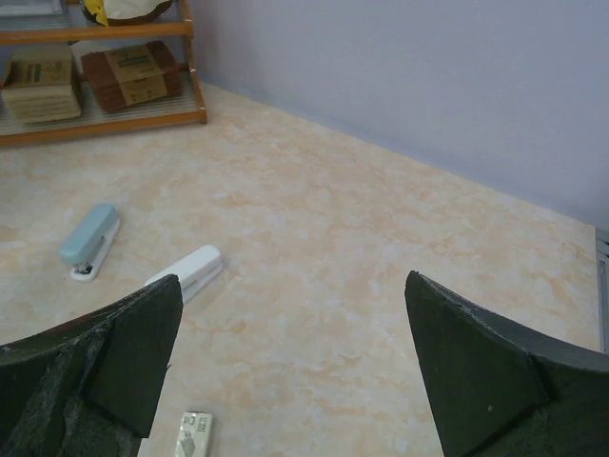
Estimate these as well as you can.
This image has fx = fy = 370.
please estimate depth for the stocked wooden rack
About 56.7cm from the camera.
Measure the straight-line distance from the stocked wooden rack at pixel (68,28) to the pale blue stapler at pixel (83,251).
approx 37.2cm
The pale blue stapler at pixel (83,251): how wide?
roughly 5.3cm
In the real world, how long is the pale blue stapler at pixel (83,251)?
10.2cm, roughly.
